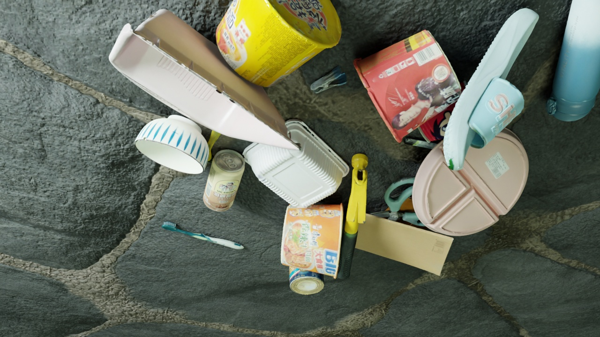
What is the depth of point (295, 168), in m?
0.749
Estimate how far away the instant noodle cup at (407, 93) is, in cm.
61.2
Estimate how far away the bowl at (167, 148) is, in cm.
70.2
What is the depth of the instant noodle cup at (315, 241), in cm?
86.2
